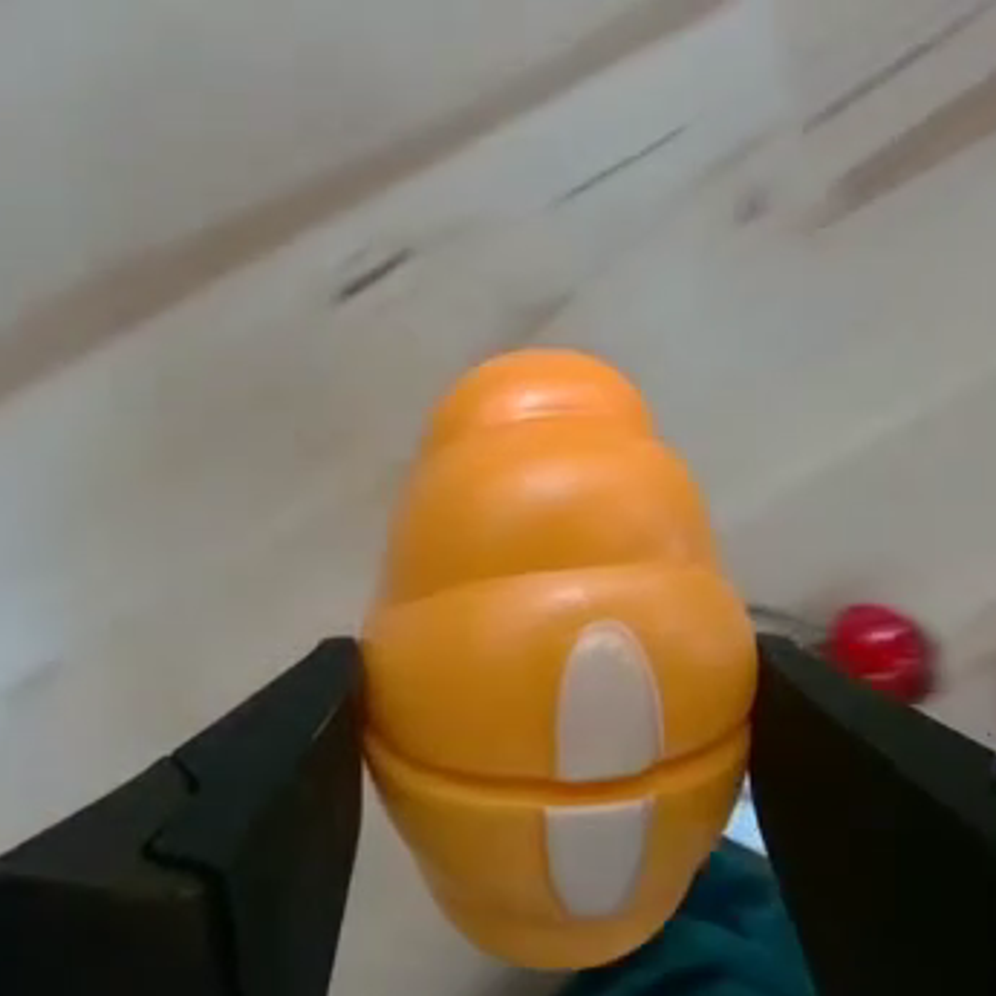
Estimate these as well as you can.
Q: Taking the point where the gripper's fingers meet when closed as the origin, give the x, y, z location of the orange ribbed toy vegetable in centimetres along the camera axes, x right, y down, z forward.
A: (-0.3, -0.8, -2.3)
